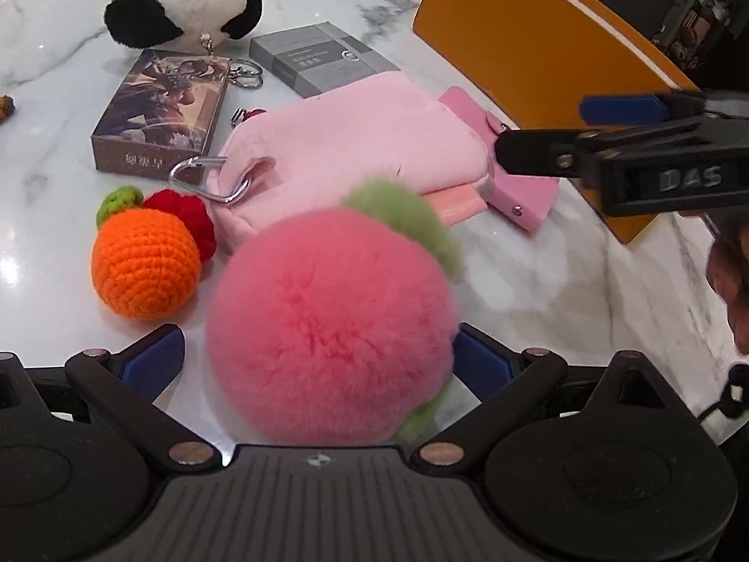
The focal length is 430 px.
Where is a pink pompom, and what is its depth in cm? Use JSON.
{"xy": [333, 321], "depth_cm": 10.7}
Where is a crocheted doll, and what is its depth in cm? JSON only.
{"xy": [151, 246], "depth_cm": 13.9}
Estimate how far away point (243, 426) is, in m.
0.14
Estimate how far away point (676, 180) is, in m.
0.09
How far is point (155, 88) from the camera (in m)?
0.21
